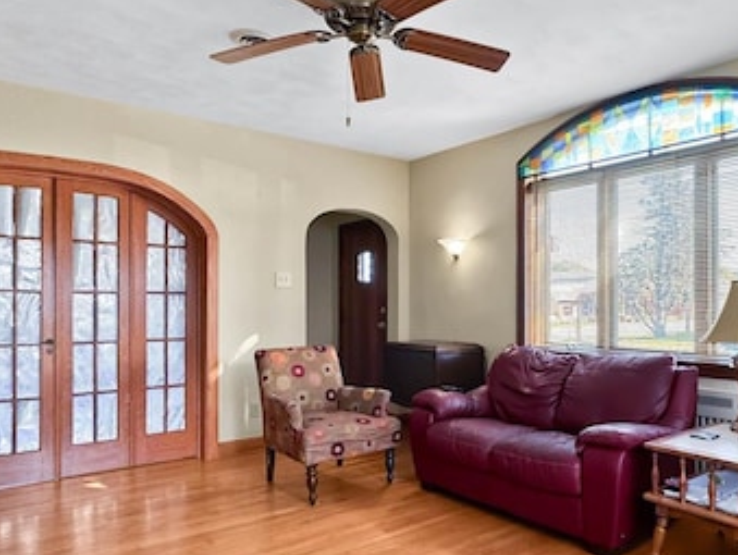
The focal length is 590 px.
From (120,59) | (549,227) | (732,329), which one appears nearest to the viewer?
(732,329)

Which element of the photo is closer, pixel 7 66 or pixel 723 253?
pixel 723 253

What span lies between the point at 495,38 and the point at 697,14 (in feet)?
3.41

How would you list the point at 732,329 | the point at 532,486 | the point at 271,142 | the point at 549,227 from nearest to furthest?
the point at 732,329 < the point at 532,486 < the point at 549,227 < the point at 271,142

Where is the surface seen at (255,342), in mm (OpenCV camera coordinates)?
(-895, 551, 5270)

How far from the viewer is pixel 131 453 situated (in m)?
4.87

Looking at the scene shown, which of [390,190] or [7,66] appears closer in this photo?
[7,66]

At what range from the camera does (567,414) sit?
3.39m

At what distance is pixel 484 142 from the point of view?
16.7ft

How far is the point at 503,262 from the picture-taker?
4.85 m

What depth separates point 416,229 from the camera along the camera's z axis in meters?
5.94

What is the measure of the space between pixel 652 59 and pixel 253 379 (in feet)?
12.9

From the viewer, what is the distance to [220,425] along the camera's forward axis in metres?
5.09

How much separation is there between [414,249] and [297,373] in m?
2.06

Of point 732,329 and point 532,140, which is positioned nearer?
point 732,329

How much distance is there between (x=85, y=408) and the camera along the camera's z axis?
4732 millimetres

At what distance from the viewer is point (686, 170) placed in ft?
11.2

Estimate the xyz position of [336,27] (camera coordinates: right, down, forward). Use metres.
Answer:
(-0.11, -1.06, 2.55)

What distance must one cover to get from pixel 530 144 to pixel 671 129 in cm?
127

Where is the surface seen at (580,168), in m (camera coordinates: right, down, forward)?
(1.60, -0.82, 4.18)

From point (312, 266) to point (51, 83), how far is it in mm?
3817

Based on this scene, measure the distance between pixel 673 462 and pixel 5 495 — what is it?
4.18m

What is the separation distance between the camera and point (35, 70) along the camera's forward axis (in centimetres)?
411
